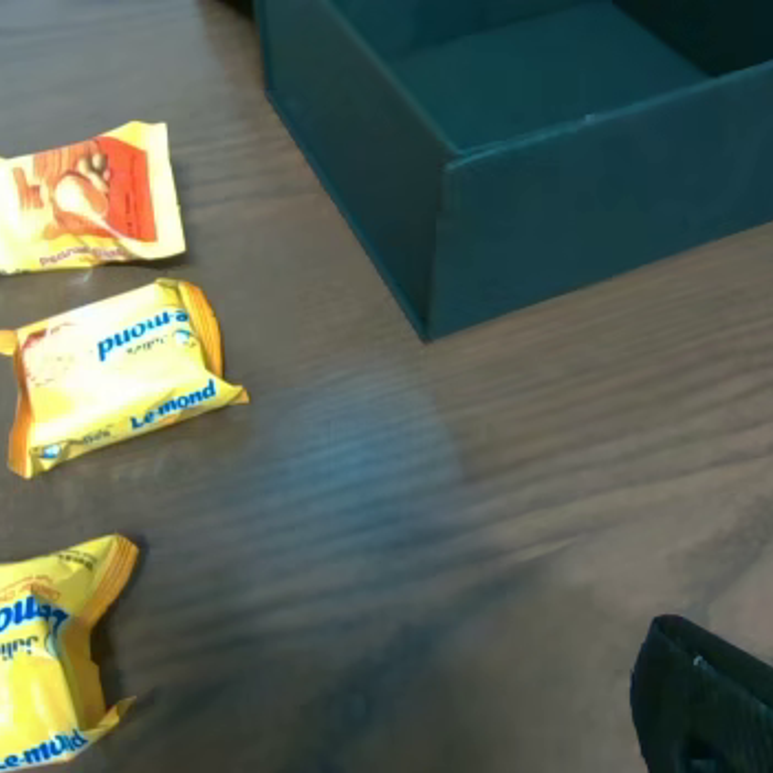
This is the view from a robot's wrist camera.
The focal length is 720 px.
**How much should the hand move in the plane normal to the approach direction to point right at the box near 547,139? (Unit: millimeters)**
right: 71 millimeters, then up: 49 millimeters

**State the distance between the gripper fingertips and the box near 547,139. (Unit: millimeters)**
about 168 millimeters

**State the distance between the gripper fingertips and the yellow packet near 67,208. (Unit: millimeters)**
about 233 millimeters

